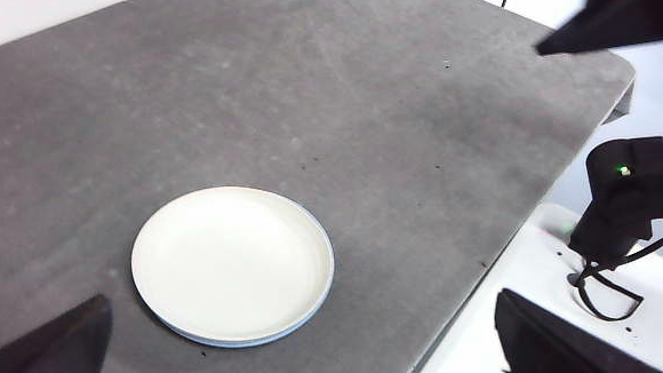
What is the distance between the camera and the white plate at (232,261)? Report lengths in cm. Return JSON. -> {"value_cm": 55.7}
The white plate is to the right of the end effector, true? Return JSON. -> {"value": false}
